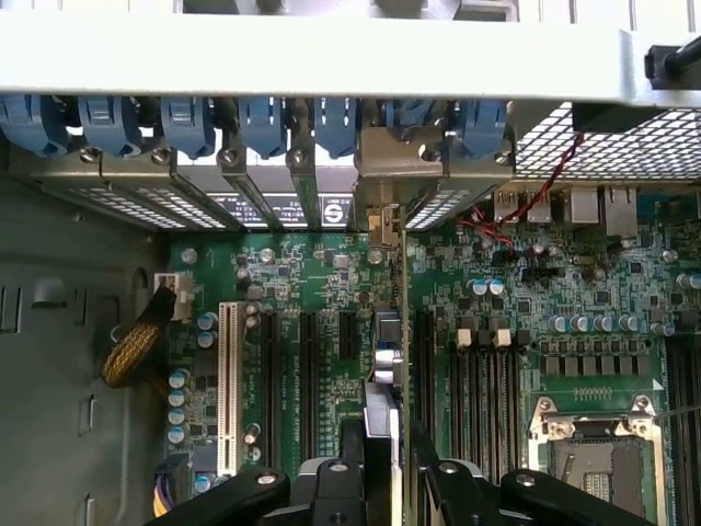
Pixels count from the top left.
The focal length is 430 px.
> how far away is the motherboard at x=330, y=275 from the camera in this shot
Depth: 23.7 cm.
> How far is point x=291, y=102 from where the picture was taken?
Its depth is about 12.0 cm.
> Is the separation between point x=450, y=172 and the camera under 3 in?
no
